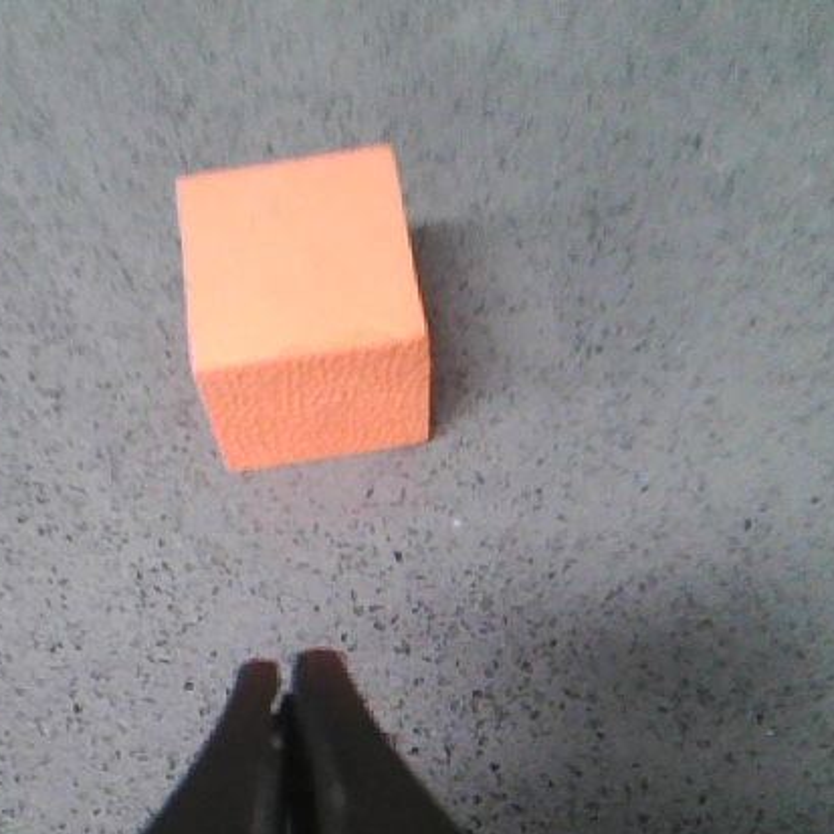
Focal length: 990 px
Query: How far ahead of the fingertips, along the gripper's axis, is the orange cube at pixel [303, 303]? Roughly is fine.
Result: Looks like 15 cm.
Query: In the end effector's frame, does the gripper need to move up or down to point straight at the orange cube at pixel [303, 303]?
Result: The gripper should go up.
